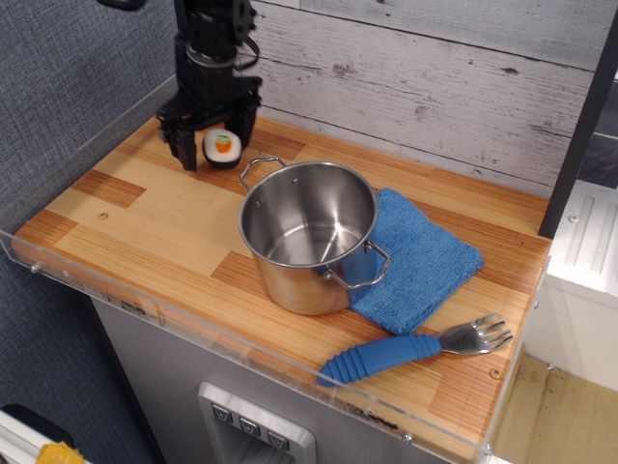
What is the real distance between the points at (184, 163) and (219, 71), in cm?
9.1
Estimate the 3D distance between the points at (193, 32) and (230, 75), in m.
0.049
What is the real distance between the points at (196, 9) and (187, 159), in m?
0.129
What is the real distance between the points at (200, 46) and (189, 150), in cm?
9.1
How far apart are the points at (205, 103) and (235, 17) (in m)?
0.083
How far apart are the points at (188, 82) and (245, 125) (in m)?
0.067
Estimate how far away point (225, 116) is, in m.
0.521
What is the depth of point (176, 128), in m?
0.487
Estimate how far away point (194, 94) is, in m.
0.490
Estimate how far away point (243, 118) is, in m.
0.527
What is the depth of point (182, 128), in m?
0.488
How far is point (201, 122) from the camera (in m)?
0.505
